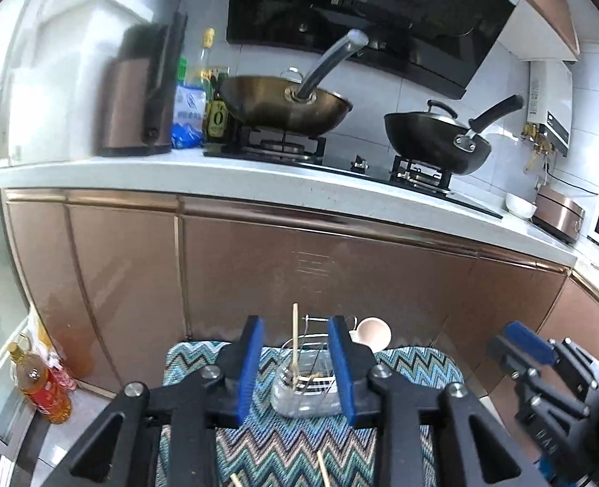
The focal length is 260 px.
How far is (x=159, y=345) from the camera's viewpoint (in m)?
0.485

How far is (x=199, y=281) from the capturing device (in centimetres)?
42.2

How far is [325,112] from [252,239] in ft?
1.081

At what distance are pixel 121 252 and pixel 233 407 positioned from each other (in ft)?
1.440

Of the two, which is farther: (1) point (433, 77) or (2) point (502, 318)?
(1) point (433, 77)

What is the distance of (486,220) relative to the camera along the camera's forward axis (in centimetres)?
41.6

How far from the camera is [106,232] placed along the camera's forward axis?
36.6 cm

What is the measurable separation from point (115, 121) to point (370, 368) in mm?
498

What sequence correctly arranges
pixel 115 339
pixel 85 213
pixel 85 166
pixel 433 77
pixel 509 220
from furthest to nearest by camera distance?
pixel 433 77
pixel 509 220
pixel 115 339
pixel 85 213
pixel 85 166

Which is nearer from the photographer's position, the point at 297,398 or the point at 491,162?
the point at 297,398

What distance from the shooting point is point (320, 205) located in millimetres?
373

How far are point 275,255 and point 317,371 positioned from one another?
0.625 ft

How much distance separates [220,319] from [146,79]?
0.459 m

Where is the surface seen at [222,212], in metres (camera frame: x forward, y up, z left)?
(0.373, 0.046, 0.114)

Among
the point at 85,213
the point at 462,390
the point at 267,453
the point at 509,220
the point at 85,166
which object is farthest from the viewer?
the point at 509,220

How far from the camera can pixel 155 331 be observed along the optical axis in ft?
1.530

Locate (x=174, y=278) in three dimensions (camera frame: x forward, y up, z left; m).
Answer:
(0.415, -0.060, 0.221)

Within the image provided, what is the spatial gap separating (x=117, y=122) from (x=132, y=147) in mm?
60

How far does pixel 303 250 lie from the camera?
1.341ft

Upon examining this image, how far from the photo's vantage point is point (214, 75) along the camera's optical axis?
2.234ft

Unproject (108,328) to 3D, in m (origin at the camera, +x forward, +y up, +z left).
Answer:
(0.460, -0.194, 0.447)

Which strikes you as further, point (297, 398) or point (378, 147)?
point (378, 147)

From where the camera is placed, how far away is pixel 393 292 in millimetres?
463
